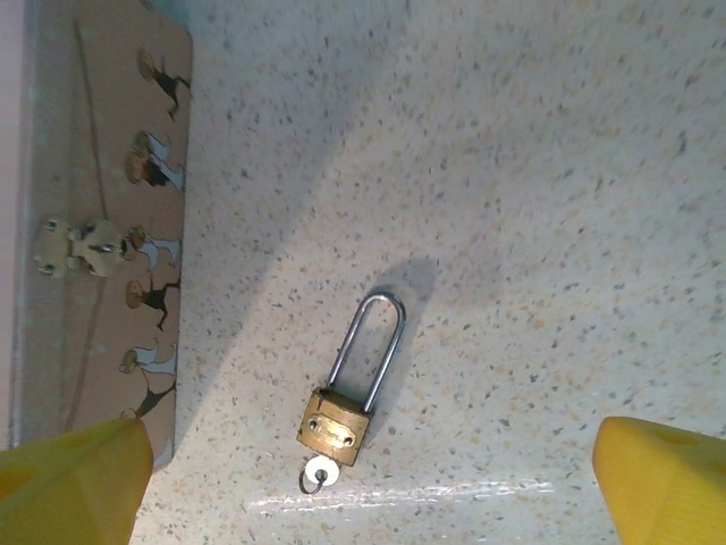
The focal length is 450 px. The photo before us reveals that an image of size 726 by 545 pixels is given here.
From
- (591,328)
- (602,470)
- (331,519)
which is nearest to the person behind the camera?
(602,470)

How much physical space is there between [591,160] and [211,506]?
0.248 m

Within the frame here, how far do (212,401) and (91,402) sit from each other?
60mm

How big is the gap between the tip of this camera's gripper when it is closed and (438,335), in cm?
11.1

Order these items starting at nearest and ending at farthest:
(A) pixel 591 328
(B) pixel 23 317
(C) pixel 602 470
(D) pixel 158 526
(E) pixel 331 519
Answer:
(C) pixel 602 470, (B) pixel 23 317, (A) pixel 591 328, (E) pixel 331 519, (D) pixel 158 526

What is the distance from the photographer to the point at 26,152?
152mm

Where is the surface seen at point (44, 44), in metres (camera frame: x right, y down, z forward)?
(-0.112, -0.081, 0.154)

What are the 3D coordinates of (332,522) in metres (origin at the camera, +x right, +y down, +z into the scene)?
(-0.015, 0.119, 0.214)

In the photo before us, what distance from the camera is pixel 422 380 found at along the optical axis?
201 millimetres

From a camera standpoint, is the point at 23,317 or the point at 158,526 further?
the point at 158,526

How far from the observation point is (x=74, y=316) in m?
0.172

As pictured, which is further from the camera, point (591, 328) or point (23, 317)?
point (591, 328)

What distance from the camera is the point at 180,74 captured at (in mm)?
224

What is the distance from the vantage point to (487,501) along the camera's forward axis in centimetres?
19.4

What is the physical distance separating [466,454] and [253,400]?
10.7cm

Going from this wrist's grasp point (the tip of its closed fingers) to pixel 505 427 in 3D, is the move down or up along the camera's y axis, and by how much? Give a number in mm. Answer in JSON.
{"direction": "down", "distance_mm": 30}

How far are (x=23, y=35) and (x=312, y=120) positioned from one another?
0.366 feet

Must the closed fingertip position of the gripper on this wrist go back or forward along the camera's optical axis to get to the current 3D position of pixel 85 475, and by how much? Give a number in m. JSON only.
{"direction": "back", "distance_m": 0.019}

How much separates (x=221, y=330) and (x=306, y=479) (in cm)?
8.6

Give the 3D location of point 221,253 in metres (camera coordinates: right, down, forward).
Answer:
(-0.073, -0.012, 0.228)

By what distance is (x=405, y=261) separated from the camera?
7.98 inches

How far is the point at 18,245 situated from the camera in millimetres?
152

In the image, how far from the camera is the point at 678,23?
0.172 meters

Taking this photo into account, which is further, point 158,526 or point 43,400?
point 158,526

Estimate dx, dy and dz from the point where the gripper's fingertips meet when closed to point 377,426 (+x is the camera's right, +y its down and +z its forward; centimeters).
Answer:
(0.4, 3.5, 11.4)

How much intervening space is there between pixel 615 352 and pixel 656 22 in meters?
0.132

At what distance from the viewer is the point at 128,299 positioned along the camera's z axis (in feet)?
0.651
